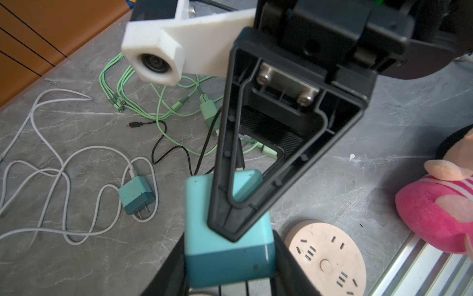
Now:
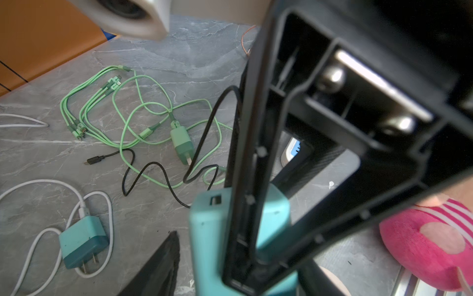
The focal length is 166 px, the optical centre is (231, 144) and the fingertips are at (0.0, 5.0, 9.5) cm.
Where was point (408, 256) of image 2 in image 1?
[419, 222]
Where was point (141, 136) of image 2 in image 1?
[173, 108]
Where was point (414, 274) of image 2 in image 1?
[422, 238]
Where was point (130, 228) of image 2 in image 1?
[171, 187]
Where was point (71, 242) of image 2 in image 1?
[127, 195]
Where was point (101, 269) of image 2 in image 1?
[152, 217]
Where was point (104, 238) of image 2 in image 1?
[151, 194]
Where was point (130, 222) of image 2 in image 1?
[170, 182]
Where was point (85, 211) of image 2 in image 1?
[134, 172]
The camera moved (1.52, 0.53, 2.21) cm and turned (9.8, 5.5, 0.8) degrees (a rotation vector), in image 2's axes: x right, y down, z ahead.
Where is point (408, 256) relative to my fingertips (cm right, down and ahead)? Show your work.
Match in image 1: (419, 222)
Lens distortion: small
With the camera's turn undone = (419, 222) rotated by (-9.8, -5.5, -0.8) degrees = (402, 247)
Disparity in y = 247 − 256 = -9 px, too small to triangulate
Depth ≈ 19.4 cm
Right of the camera ≈ 20.7 cm
Down from the camera ≈ 12.2 cm
Offset = (right, down, depth) − fingertips = (20.7, 12.2, 19.4) − (0.0, 5.0, 9.5) = (20.7, 7.2, 9.9) cm
Between the fingers? no
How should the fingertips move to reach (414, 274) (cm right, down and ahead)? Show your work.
Match in image 1: (422, 238)
Lens distortion: small, but non-square pixels can throw off triangulation
Depth ≈ 20.1 cm
Right of the camera ≈ 22.2 cm
Down from the camera ≈ 14.7 cm
Offset = (right, down, depth) − fingertips = (22.2, 14.7, 20.1) − (0.0, 5.0, 9.5) = (22.2, 9.7, 10.6) cm
Between the fingers? no
